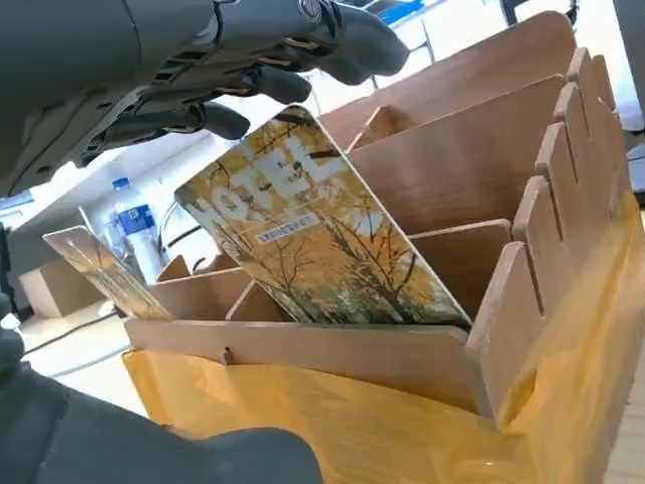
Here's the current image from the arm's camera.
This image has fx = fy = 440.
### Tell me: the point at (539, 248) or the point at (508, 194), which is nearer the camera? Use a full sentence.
Weighing the point at (539, 248) against the point at (508, 194) for camera distance, the nearer is the point at (539, 248).

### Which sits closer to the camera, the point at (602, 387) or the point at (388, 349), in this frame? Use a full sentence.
Weighing the point at (602, 387) against the point at (388, 349) for camera distance, the nearer is the point at (388, 349).

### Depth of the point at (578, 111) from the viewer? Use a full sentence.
The z-distance from the camera to the point at (578, 111) is 14.0 cm.

